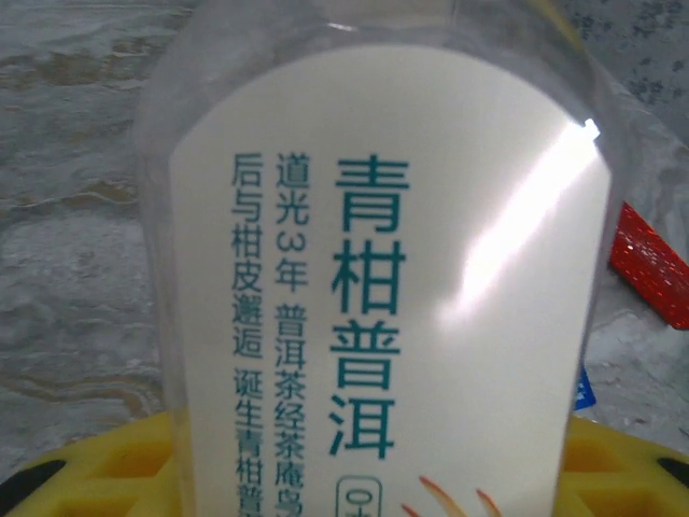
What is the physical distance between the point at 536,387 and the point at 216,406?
0.039 meters

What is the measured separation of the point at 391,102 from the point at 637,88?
2.047ft

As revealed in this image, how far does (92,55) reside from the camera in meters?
0.282

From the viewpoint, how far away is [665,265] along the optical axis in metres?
0.324

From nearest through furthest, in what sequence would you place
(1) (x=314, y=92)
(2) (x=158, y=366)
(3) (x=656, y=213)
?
(1) (x=314, y=92)
(2) (x=158, y=366)
(3) (x=656, y=213)

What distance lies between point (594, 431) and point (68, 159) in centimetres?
29.3

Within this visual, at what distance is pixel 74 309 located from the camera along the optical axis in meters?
0.226

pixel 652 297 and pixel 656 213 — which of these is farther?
pixel 656 213

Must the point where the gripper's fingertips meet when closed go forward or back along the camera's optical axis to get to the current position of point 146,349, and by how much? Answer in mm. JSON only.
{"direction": "forward", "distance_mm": 136}

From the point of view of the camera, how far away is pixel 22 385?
207 millimetres

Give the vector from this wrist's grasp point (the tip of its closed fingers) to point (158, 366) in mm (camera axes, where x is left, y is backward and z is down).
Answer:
(105, -135, 23)

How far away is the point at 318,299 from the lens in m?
0.050

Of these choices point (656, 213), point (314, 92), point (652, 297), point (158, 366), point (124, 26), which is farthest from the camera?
point (656, 213)

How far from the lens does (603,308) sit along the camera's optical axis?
1.096 feet

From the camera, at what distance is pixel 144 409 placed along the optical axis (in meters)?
0.218

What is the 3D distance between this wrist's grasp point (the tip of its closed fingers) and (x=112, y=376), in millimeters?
181

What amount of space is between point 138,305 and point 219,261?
21.4 cm

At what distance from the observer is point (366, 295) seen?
49mm

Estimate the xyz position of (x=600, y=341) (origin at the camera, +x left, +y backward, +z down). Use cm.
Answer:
(-19.2, -32.1, 6.4)

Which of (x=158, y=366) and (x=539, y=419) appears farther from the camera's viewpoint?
(x=158, y=366)

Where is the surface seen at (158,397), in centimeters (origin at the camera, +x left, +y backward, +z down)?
(10.1, -22.2, 7.3)

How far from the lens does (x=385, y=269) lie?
0.049 metres

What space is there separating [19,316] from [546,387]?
0.257m

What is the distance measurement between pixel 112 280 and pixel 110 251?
0.70 inches

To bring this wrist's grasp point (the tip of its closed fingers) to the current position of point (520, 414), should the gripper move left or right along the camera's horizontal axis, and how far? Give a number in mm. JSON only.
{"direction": "right", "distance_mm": 19}

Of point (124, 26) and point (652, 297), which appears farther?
point (652, 297)

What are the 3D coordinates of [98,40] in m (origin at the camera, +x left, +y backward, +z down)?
(0.173, -0.288, -0.151)
